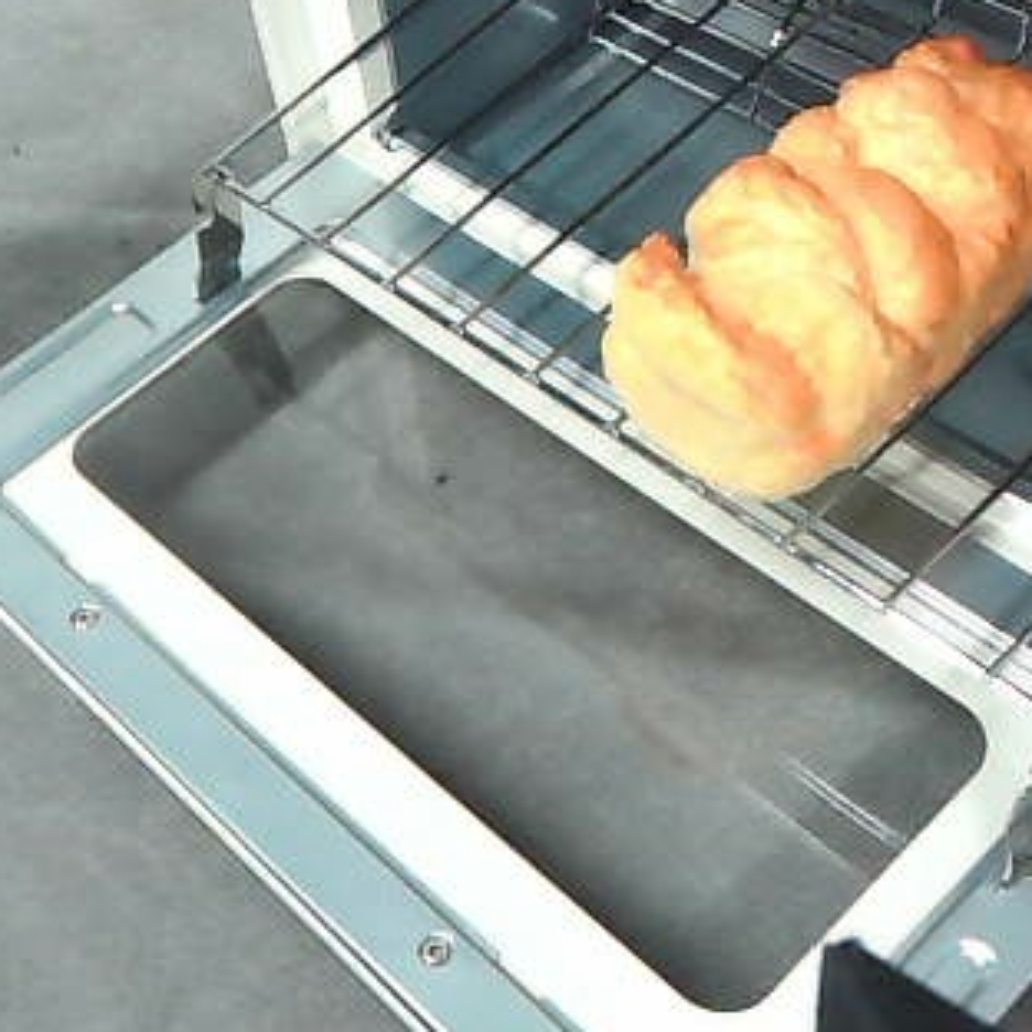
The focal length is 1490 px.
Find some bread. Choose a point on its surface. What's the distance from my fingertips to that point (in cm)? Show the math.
Where the fingertips would meet: at (388, 995), depth ≈ 12.3 cm
Bread: at (861, 253), depth ≈ 27.6 cm
Ahead = object depth − fingertip depth = 27.6 − 12.3 = 15.3 cm
Right of the fingertips ≈ 8.9 cm
Down from the fingertips ≈ -10.1 cm
Distance = √(ahead² + right² + down²) = √(15.3² + 8.9² + (-10.1)²) = 20.4 cm
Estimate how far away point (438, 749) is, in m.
0.37
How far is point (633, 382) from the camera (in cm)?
28.5
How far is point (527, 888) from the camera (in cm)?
30.3
